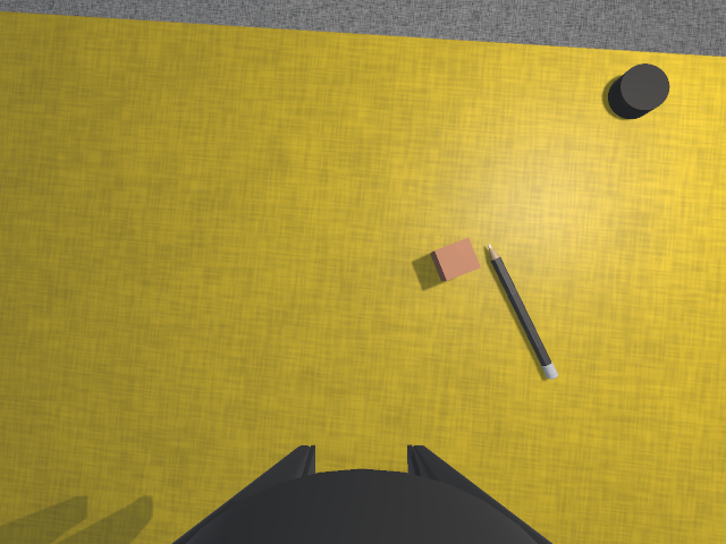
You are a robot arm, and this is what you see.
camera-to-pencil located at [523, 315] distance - 31.6 cm.
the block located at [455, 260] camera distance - 30.2 cm.
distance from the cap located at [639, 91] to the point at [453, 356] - 29.4 cm.
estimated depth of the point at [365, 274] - 33.3 cm.
